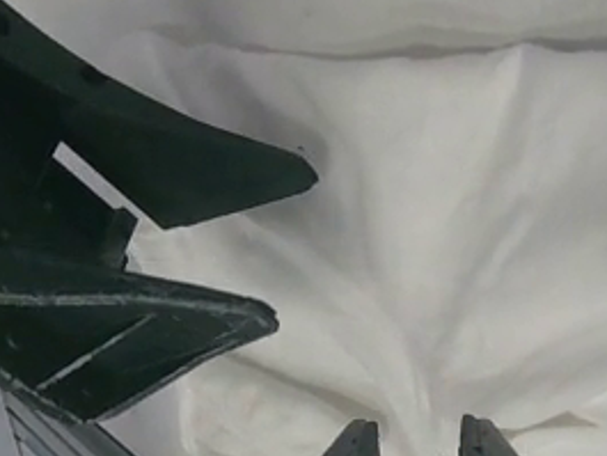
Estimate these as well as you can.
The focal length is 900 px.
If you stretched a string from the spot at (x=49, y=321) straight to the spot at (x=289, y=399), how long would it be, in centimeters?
13.0
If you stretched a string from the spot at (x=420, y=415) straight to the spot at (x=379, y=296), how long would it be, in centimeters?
4.5
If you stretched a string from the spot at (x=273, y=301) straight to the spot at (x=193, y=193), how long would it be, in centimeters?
6.3
